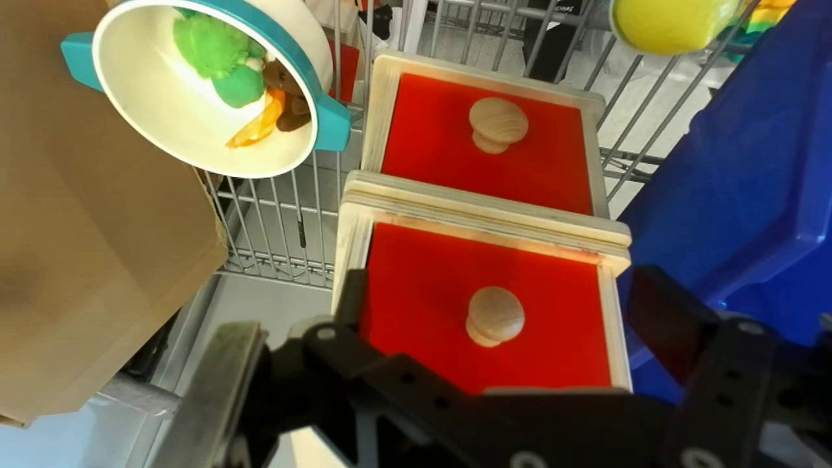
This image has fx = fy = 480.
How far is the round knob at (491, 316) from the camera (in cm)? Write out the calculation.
Physical span ≈ 2.4 cm
Edges: (467, 312), (525, 324)
Apparent span = √((525 - 467)² + (324 - 312)²) = 59 px
Distance = focal length · physical span / apparent span = 480 · 2.4 / 59 = 19.5 cm
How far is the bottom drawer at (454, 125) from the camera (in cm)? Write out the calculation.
Physical span ≈ 13.6 cm
Edges: (368, 108), (599, 155)
Apparent span = √((599 - 368)² + (155 - 108)²) = 236 px
Distance = focal length · physical span / apparent span = 480 · 13.6 / 236 = 27.7 cm
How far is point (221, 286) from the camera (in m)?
1.14
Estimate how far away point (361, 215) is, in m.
0.23
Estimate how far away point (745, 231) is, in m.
0.22
